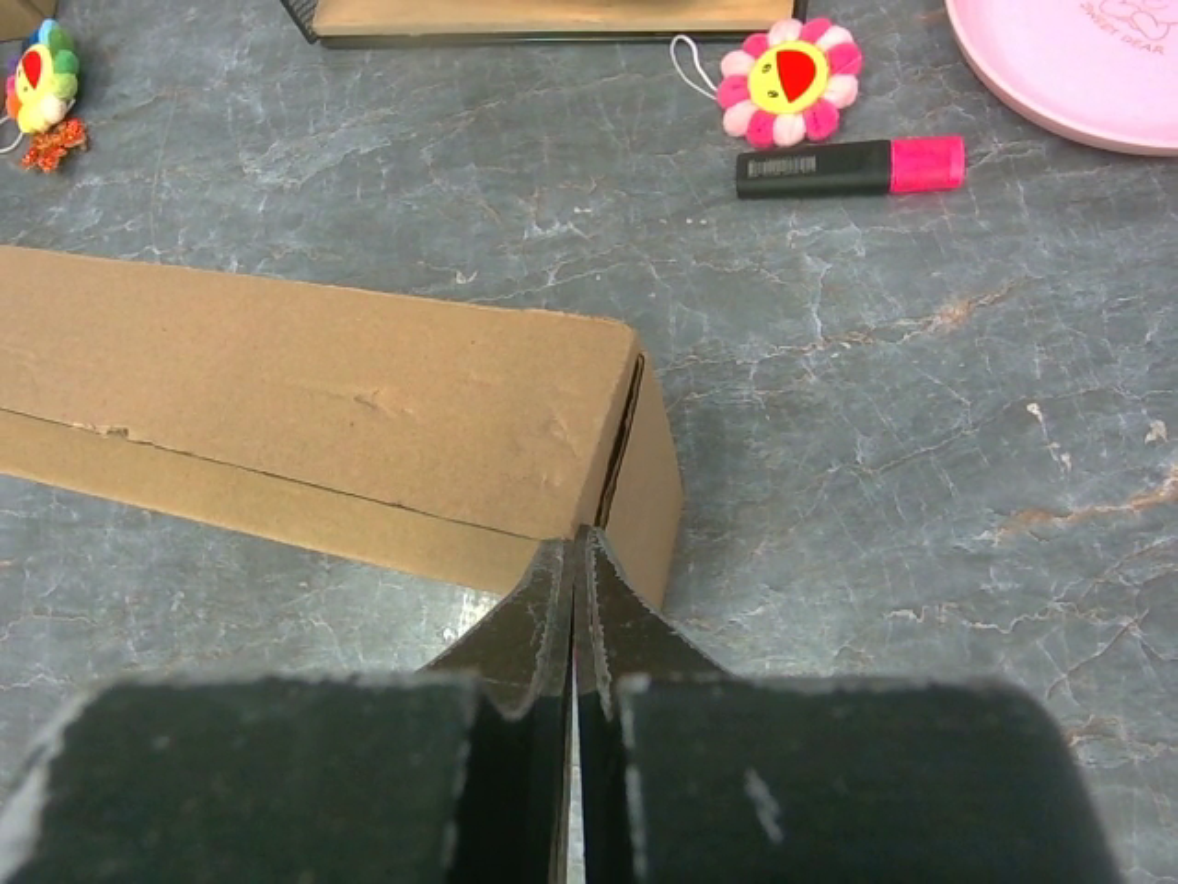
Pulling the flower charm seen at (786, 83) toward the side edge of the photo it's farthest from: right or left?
Left

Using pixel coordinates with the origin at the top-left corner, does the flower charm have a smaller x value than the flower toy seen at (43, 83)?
No

